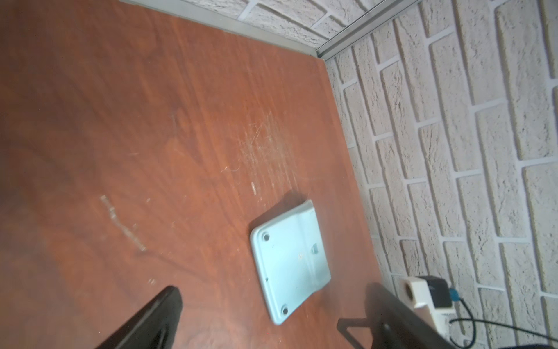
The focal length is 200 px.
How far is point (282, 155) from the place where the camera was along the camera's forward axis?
0.32m

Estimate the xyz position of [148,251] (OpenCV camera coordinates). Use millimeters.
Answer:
(-111, 59, 172)

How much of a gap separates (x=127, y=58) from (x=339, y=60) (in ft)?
1.59

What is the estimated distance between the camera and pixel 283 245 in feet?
0.87

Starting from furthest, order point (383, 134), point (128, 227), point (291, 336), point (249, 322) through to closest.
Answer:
point (383, 134) > point (291, 336) > point (249, 322) > point (128, 227)

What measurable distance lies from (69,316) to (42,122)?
0.13 metres

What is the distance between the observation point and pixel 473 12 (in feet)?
1.14

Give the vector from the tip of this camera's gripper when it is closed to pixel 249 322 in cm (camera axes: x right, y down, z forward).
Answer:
(-3.0, 10.9, 13.8)

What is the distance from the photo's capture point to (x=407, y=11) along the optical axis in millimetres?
403

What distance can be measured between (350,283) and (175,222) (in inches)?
15.19

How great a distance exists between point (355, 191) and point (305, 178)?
21.8cm

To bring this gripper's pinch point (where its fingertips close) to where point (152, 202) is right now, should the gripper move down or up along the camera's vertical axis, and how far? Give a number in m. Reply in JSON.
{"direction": "up", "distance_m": 0.031}

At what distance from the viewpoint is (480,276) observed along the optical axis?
1.474ft

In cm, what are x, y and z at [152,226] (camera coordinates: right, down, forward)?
(-11.1, 3.9, 17.7)

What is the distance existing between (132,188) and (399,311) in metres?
0.20

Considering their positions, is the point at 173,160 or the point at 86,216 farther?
the point at 173,160

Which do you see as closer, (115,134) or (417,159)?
(115,134)

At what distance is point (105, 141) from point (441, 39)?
565 millimetres

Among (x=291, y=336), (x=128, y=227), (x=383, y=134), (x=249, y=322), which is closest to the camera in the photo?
(x=128, y=227)

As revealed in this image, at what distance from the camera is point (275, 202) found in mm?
293

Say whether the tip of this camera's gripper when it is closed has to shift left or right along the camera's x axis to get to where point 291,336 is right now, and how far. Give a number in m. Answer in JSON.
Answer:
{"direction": "right", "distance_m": 0.024}

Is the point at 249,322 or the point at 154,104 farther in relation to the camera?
the point at 249,322

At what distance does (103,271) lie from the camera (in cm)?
15.0

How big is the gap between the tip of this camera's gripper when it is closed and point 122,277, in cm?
13.9

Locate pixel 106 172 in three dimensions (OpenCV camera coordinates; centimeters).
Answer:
(-13.8, -0.6, 15.9)

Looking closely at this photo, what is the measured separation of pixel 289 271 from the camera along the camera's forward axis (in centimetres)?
26.7

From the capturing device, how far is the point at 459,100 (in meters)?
0.39
